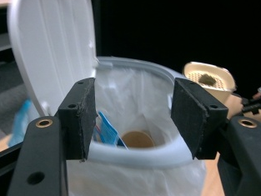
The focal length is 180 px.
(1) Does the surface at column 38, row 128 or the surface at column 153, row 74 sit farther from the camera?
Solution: surface at column 153, row 74
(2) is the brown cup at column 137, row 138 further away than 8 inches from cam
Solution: Yes.
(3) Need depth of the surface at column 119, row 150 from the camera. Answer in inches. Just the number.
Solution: 6.2
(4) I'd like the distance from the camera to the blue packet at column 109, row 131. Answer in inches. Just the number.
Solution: 10.1
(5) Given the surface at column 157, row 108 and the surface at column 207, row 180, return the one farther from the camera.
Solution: surface at column 207, row 180
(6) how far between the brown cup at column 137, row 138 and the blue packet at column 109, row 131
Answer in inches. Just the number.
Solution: 4.8
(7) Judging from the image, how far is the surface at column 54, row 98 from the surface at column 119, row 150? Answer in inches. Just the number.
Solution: 3.2
